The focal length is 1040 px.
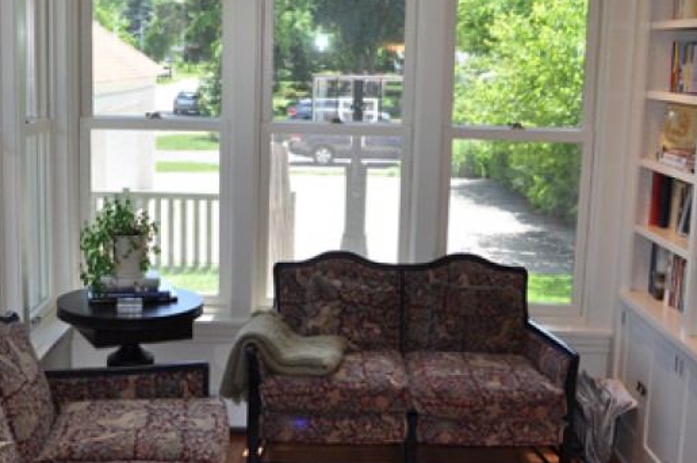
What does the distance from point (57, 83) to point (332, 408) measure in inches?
82.6

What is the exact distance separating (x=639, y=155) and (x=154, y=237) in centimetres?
239

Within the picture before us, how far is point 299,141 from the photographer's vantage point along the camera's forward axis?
5255 mm

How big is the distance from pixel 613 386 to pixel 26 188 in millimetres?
2818

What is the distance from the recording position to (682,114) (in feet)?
15.6

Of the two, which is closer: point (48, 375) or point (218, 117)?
point (48, 375)

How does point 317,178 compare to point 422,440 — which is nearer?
point 422,440

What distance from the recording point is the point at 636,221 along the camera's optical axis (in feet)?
16.6

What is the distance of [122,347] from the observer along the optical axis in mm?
4534

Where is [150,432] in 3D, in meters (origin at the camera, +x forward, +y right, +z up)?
(3.63, -0.69, -0.70)

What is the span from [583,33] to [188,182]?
2.12 meters

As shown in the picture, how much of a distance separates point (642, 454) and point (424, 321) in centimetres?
115

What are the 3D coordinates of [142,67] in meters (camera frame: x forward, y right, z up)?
(5.20, -1.03, 0.82)

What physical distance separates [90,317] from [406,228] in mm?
1738

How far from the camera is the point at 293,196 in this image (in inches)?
209

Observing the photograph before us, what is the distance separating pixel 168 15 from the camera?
515 centimetres

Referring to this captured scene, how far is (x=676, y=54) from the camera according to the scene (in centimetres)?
479

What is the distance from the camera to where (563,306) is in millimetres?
5418

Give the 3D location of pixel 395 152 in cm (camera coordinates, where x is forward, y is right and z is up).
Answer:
(529, 24, 40)

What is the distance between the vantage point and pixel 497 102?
5.26 meters

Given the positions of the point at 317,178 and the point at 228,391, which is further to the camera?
the point at 317,178
